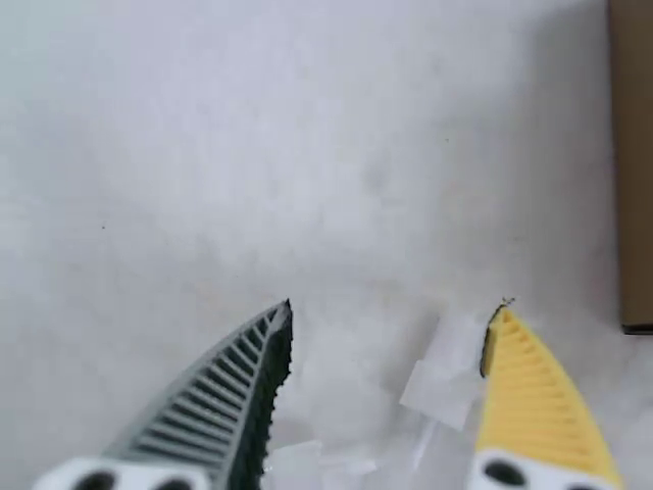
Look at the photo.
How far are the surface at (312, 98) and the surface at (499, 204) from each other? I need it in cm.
Around 9.5 cm.
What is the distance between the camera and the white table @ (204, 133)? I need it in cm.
Looks like 21.1 cm.
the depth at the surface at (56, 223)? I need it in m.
About 0.204 m.
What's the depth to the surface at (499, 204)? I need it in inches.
Close to 7.5 in.
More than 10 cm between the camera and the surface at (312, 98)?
Yep.
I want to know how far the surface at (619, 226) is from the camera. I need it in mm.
About 182 mm.
